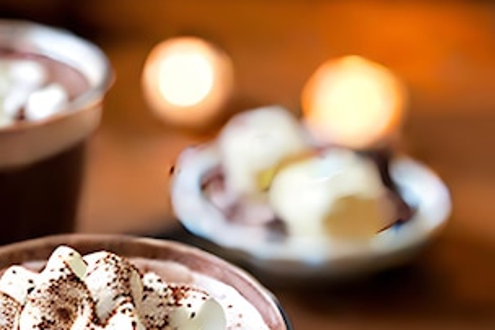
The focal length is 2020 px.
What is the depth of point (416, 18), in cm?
97.9
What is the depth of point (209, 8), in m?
0.97
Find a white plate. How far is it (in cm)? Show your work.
Pixel: (308, 247)
Endpoints: (175, 212), (442, 228)
Span in pixels = √((442 − 175)² + (228 − 212)²) = 267 px
Physical span ≈ 9.3 cm
Distance from the camera = focal length × physical span / span in pixels = 2020 × 9.3 / 267 = 70.4 cm
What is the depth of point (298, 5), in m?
0.99
